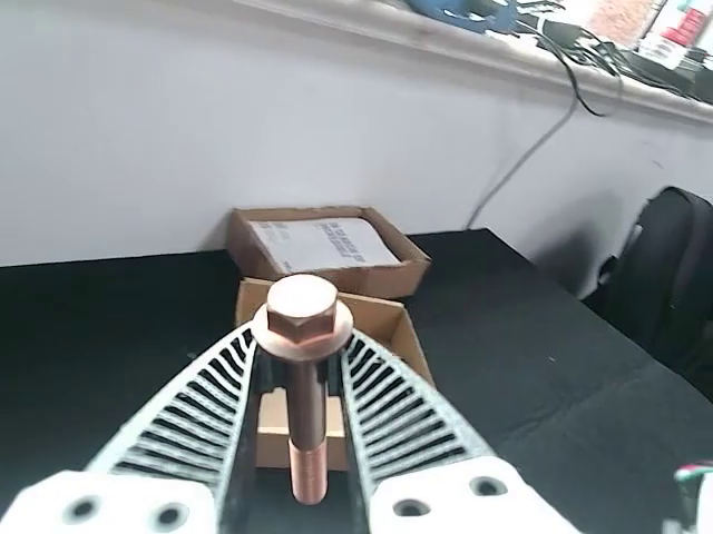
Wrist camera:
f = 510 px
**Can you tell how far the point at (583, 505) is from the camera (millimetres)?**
457 mm

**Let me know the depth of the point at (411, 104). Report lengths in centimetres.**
68.2 cm

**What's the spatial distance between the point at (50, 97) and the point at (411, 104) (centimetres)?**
42.5 cm

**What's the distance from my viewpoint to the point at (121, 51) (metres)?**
0.460 m

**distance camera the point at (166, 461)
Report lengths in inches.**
3.4 in

